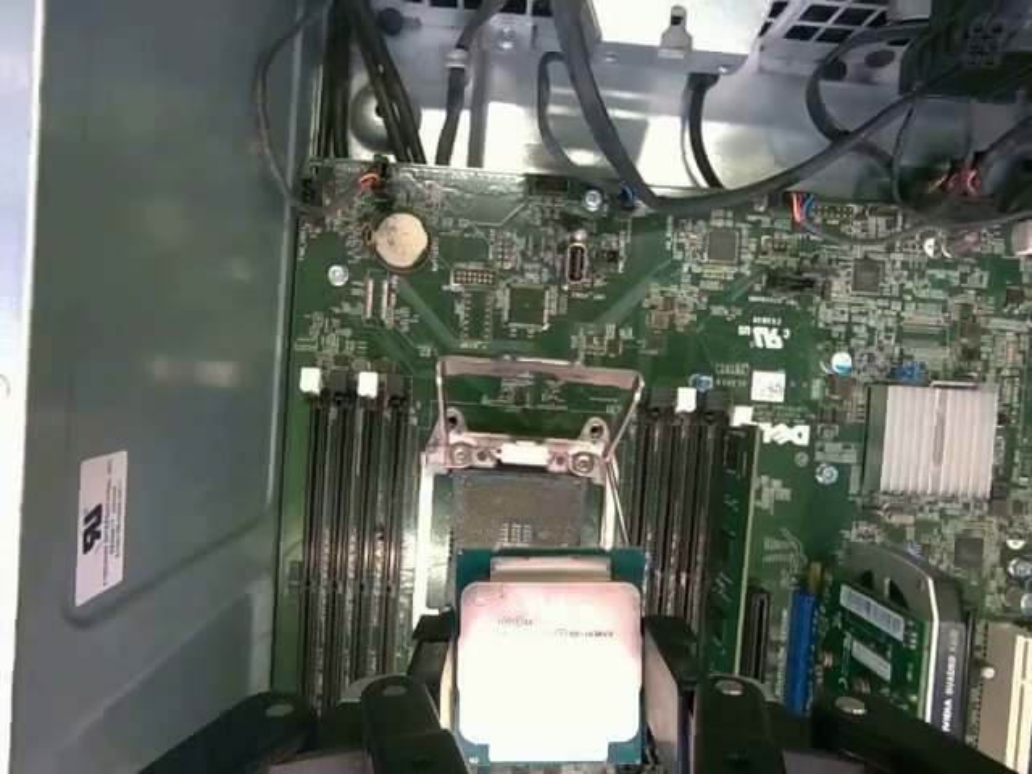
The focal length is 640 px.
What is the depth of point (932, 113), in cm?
25.9
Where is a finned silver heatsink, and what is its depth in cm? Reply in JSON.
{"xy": [929, 434], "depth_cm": 24.5}
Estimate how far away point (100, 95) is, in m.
0.12
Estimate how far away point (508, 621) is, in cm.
14.5
